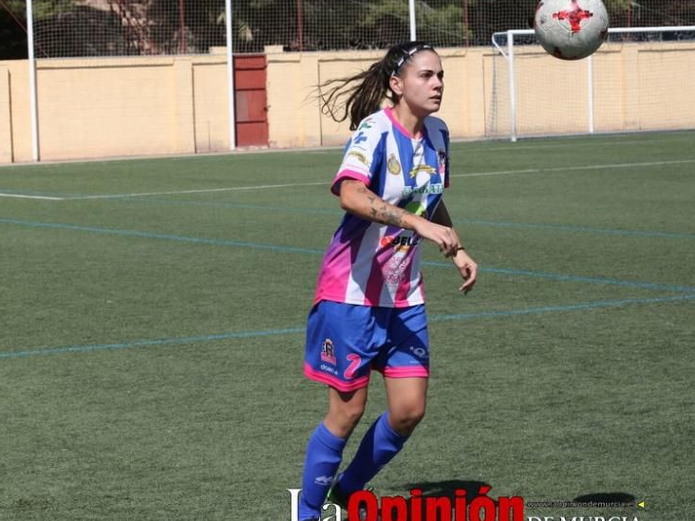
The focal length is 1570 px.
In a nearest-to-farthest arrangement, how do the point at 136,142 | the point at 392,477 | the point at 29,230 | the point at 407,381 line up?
the point at 407,381
the point at 392,477
the point at 29,230
the point at 136,142

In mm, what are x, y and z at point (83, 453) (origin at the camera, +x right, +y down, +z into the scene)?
(-1158, 844, 6902)

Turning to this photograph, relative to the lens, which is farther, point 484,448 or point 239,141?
point 239,141

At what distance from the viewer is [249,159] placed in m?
33.6

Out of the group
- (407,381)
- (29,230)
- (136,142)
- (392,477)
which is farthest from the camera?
(136,142)

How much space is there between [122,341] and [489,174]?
1655 cm

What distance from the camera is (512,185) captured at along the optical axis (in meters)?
23.1

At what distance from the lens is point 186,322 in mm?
10676

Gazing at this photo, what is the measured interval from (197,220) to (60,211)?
2.90m

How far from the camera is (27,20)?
38.8m

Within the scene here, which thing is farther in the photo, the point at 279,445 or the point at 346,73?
the point at 346,73

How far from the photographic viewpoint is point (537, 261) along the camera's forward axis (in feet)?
45.3

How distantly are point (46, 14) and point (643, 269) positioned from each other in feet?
89.8

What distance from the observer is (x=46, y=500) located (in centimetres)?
610

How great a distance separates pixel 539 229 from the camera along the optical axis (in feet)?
54.6

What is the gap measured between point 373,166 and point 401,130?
183 mm

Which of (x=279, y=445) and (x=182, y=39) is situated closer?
(x=279, y=445)

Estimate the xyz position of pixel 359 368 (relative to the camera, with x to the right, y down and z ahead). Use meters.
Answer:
(0.04, 0.37, 5.33)

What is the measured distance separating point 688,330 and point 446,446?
3.43 m

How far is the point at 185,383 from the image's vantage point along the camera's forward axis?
8.46 metres

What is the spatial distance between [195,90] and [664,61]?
13.9m

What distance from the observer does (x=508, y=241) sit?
15562mm

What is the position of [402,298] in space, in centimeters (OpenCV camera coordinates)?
(19, 13, 541)
